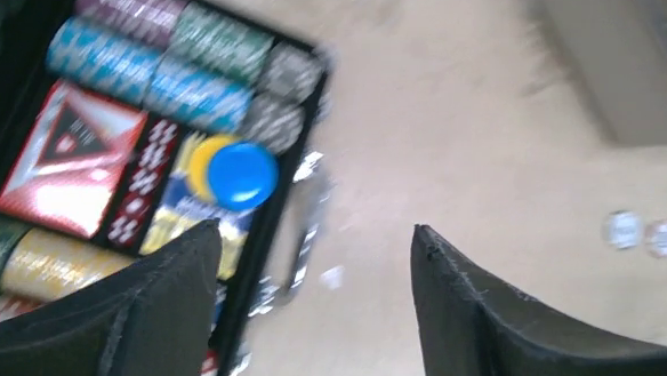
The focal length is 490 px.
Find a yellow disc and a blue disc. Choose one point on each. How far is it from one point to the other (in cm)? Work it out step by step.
Yellow disc: at (215, 142), depth ≈ 36.0 cm
Blue disc: at (242, 170), depth ≈ 35.8 cm
Gap across the image ≈ 2.9 cm
Depth gap = 36.0 − 35.8 = 0.2 cm
Straight-line distance = √(gap across the image² + depth gap²) = √(2.9² + 0.2²) = 2.9 cm
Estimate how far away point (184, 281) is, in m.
0.111
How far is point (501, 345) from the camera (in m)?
0.069
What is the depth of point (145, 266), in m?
0.103
